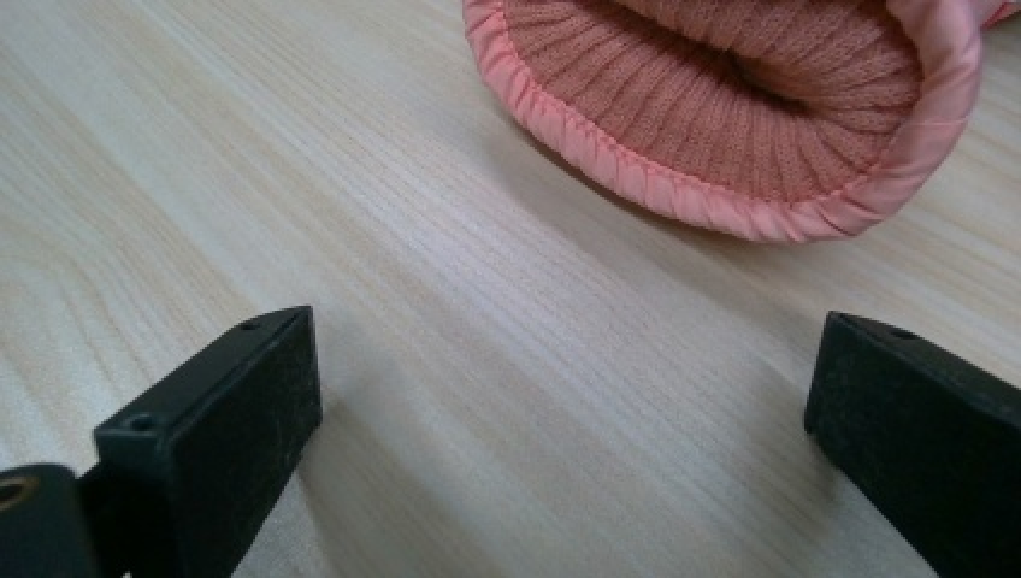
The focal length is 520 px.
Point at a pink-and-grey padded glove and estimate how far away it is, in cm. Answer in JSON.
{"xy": [723, 109], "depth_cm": 9.9}
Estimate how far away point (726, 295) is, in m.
0.110
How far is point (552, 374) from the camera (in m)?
0.103
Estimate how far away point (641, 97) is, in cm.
10.5
